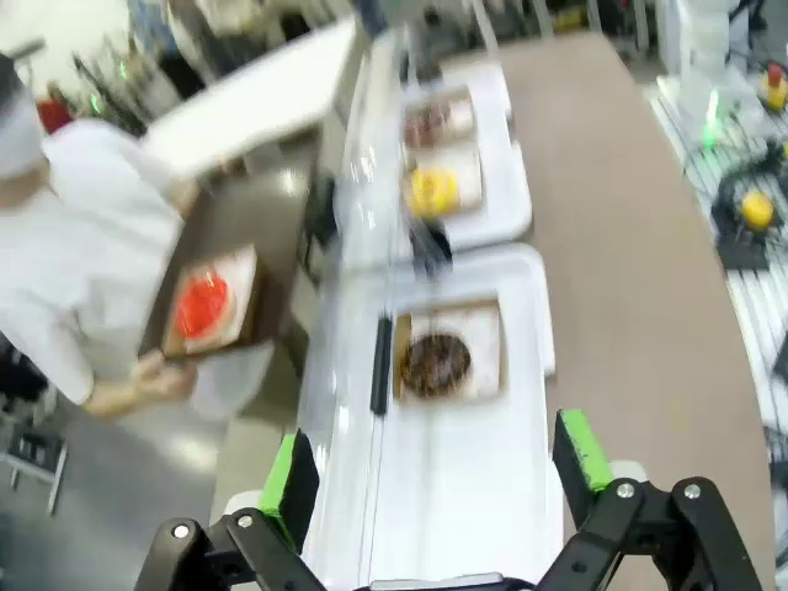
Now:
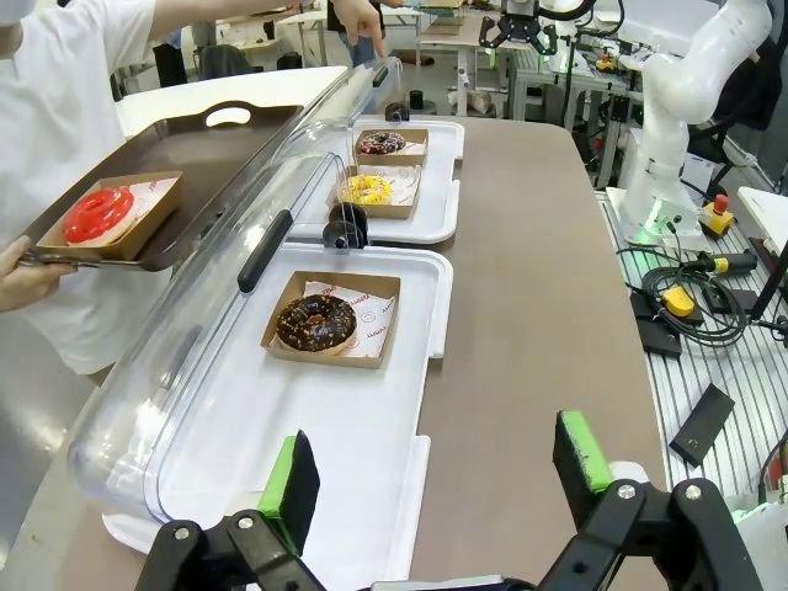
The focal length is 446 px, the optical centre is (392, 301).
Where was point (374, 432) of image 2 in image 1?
[513, 452]
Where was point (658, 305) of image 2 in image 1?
[739, 215]
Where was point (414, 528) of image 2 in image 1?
[562, 534]
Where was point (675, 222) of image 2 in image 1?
[735, 108]
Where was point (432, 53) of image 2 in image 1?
out of view
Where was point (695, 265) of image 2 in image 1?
[765, 157]
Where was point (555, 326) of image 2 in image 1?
[650, 297]
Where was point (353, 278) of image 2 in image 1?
[452, 300]
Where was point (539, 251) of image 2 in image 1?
[618, 209]
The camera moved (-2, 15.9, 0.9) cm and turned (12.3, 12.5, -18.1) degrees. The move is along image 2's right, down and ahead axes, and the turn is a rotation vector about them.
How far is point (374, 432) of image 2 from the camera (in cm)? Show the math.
Match in image 1: (513, 452)
Lens distortion: too large to triangulate
Depth by eye ≈ 43.2 cm
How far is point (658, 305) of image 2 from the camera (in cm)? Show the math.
Match in image 1: (739, 215)
Lens distortion: too large to triangulate
Depth by eye ≈ 70.7 cm
